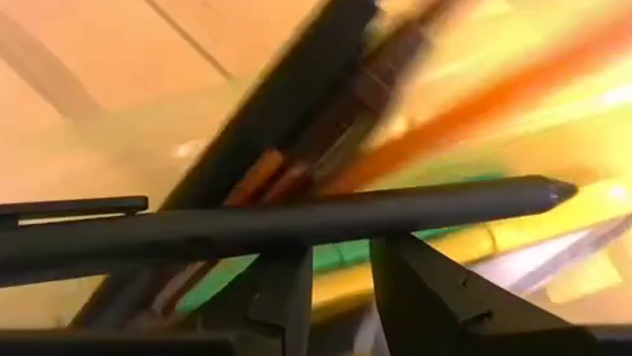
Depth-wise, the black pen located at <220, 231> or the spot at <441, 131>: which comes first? the black pen located at <220, 231>
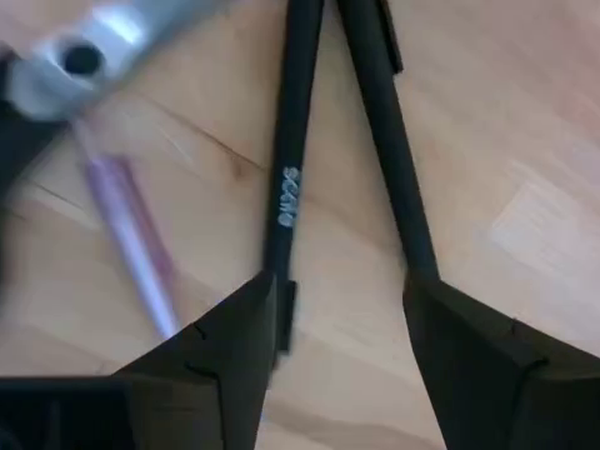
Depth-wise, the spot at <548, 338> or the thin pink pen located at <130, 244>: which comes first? the spot at <548, 338>
